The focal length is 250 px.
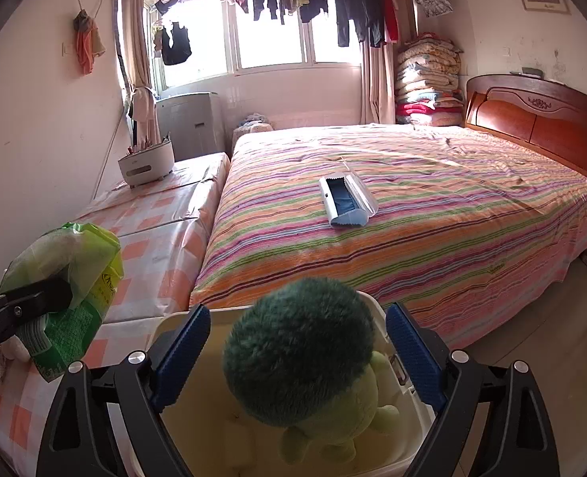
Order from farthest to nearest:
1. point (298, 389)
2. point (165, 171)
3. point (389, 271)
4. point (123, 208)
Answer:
point (165, 171), point (123, 208), point (389, 271), point (298, 389)

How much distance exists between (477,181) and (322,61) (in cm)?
255.0

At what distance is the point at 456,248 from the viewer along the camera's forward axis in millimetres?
315

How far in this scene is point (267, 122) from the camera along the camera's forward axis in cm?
235.0

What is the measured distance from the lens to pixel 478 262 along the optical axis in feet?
1.10

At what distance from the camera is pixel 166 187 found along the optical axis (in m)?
0.65

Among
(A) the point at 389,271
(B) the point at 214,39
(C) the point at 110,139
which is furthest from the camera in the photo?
(B) the point at 214,39

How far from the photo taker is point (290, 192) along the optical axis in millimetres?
456

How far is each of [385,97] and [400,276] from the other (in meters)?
2.63

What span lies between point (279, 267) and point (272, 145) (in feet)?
2.57

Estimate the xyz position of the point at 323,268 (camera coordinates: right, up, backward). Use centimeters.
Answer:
(3.5, -3.5, -28.5)

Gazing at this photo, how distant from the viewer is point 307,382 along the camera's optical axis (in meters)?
0.09

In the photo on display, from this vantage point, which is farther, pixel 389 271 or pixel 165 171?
pixel 165 171

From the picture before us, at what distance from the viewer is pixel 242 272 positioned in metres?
0.29

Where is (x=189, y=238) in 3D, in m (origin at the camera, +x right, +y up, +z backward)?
(-0.170, 0.000, -0.375)

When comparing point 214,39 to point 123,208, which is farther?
point 214,39

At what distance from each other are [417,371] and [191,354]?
90 millimetres

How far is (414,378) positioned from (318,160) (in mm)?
633

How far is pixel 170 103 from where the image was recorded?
1728 millimetres

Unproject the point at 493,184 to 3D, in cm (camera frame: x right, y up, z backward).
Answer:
(49.4, 13.8, -44.5)

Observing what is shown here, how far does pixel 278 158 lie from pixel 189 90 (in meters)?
2.25

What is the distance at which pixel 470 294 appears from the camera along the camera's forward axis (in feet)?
1.19

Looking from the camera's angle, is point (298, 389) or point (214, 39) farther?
point (214, 39)
